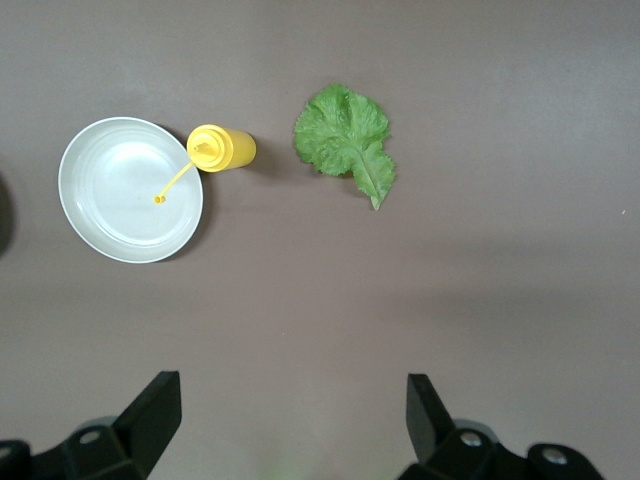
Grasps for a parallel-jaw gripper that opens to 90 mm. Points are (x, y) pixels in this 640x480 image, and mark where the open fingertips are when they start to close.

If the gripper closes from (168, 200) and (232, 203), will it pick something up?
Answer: No

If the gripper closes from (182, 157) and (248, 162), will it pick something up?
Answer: Yes

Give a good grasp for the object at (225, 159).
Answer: [[215, 116], [216, 180]]

